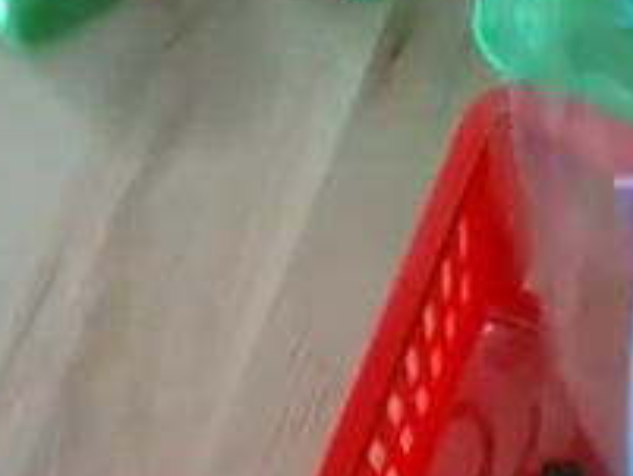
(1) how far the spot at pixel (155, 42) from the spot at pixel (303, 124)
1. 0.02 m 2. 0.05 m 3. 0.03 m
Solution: 3
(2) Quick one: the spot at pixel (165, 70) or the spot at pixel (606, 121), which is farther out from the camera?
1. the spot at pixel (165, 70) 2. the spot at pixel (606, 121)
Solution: 1
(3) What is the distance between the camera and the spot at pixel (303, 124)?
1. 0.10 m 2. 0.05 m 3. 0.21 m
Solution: 3
